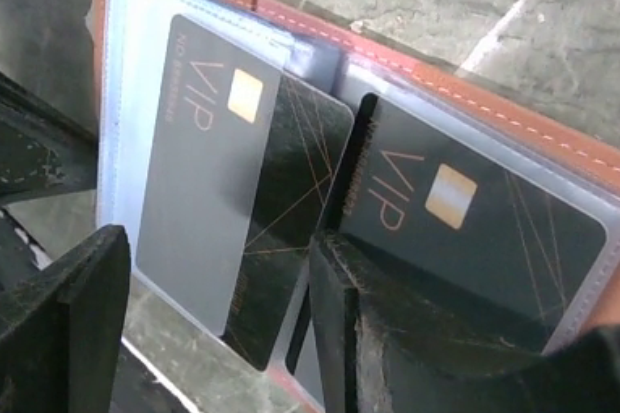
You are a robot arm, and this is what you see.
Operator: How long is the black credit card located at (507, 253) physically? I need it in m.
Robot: 0.048 m
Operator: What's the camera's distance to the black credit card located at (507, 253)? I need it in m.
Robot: 0.117 m
